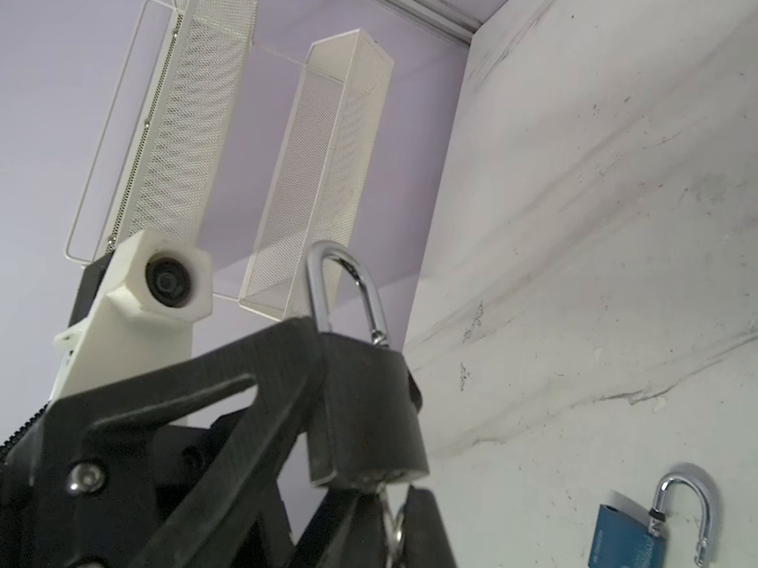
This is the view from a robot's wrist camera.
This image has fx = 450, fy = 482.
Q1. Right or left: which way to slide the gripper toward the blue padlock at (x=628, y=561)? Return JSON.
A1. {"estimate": "right"}

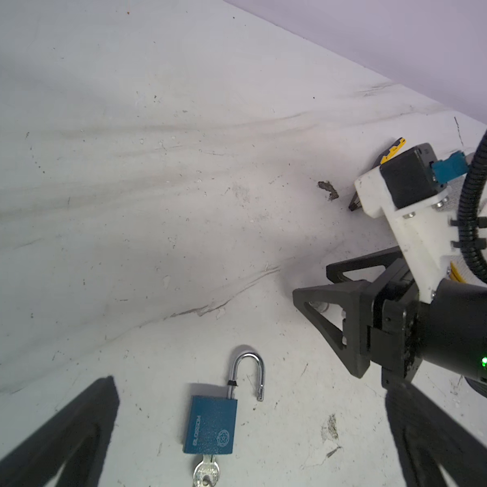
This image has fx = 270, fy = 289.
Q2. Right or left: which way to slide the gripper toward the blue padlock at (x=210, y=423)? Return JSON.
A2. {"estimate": "left"}

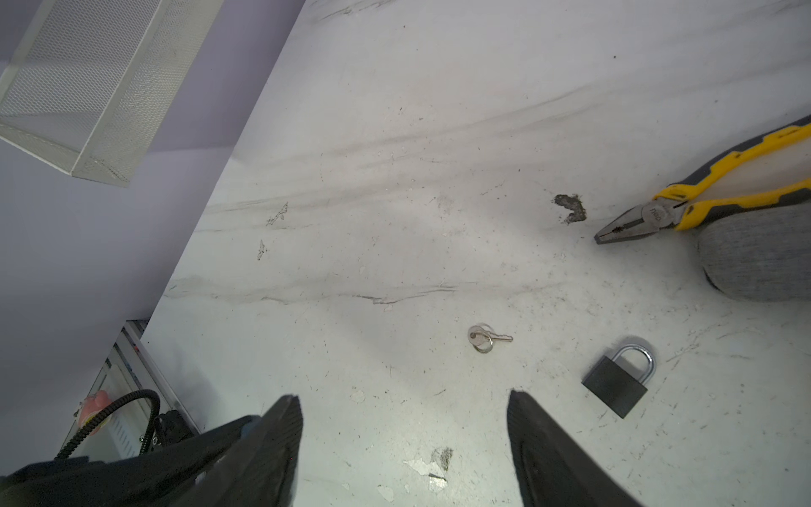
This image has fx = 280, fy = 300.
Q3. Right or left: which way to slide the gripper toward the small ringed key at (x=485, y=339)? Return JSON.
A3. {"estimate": "right"}

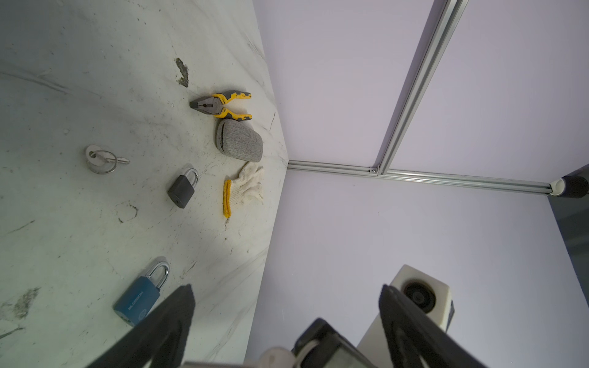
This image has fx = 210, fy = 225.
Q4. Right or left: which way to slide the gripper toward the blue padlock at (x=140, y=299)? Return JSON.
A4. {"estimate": "left"}

